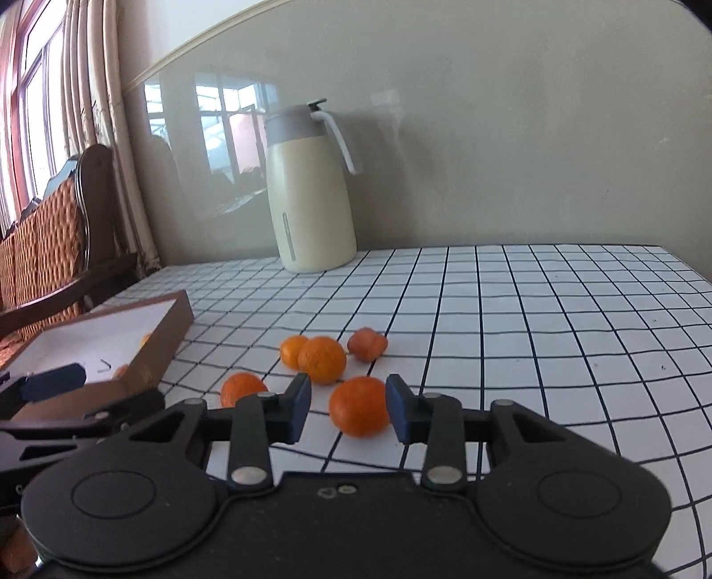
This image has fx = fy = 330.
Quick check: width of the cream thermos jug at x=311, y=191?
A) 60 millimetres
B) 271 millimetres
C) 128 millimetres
C
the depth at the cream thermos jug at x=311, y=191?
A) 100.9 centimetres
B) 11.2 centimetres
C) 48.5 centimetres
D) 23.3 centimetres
C
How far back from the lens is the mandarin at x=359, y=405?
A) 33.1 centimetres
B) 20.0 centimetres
B
